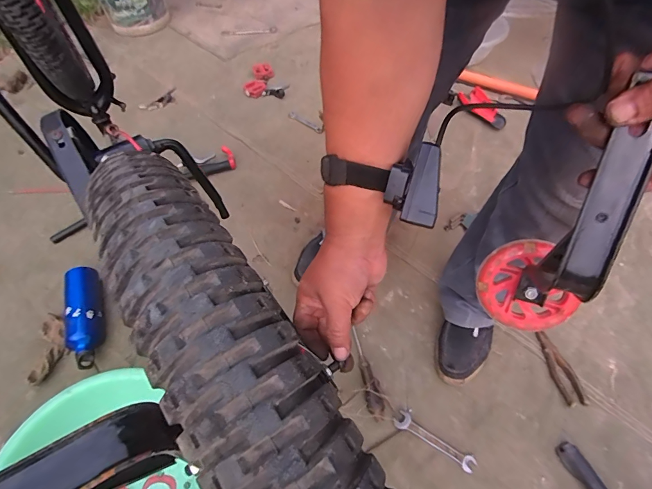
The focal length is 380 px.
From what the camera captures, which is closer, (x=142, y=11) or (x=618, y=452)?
(x=618, y=452)

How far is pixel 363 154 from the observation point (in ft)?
1.06

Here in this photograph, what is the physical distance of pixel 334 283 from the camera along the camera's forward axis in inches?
13.97

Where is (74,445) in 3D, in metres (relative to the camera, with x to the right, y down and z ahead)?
(-0.139, 0.111, 0.207)

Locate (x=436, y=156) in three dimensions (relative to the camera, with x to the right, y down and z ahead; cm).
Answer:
(9.3, -7.4, 31.8)

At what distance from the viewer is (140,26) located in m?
1.67

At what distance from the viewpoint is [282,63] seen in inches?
58.31

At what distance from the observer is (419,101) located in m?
0.31

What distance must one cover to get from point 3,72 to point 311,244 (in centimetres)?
158.8

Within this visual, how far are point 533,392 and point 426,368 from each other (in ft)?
0.70

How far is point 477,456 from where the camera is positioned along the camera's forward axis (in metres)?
0.69

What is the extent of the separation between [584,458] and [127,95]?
172.1 centimetres

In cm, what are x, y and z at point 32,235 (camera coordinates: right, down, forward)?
(-86.1, -2.7, 110.4)

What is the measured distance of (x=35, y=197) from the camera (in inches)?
46.97

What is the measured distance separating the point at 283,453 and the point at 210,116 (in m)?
1.42

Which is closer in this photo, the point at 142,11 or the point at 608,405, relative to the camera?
the point at 608,405

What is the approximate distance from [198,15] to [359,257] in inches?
74.74

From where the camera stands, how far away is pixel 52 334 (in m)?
0.88

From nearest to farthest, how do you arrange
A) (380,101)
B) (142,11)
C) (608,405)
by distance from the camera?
(380,101)
(608,405)
(142,11)

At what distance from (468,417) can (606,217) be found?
1.891 ft

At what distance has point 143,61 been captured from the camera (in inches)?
62.66

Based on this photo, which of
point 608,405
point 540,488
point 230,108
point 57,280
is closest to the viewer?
point 540,488

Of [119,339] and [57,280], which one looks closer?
[119,339]
